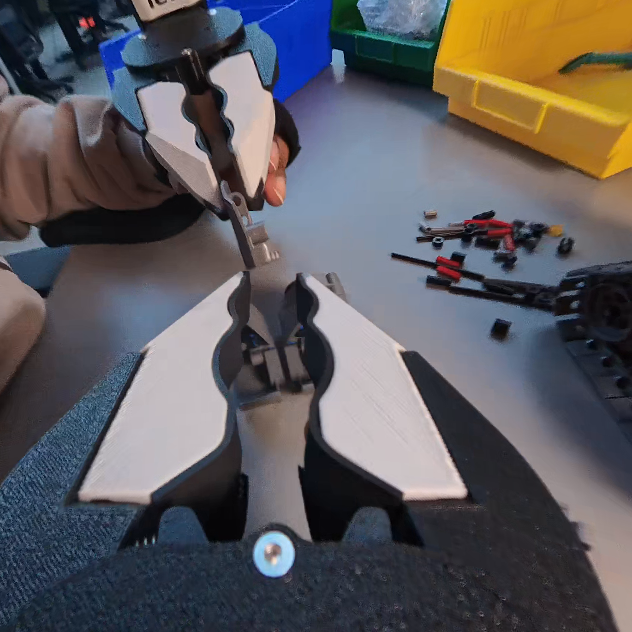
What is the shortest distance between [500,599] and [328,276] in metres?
0.186

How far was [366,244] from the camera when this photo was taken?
29.9 cm

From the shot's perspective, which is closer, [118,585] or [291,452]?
[118,585]

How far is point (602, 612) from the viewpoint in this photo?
0.183 ft

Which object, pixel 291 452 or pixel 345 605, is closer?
pixel 345 605

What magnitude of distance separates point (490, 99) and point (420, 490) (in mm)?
399

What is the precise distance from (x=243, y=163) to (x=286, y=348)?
0.351 feet

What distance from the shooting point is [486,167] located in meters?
0.355

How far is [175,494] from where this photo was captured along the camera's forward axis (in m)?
0.062

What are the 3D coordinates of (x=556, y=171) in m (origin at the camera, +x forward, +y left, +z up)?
(0.338, -0.201, 0.123)

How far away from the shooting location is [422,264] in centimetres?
27.8

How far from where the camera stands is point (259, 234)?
0.452 feet

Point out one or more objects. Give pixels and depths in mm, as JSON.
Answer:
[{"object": "grey block assembly", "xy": [271, 369], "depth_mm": 211}]

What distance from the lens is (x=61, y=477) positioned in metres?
0.061

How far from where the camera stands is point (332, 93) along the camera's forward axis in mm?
517

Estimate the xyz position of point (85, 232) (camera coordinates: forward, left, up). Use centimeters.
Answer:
(33.2, 22.1, 8.0)

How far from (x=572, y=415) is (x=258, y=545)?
19.8 cm
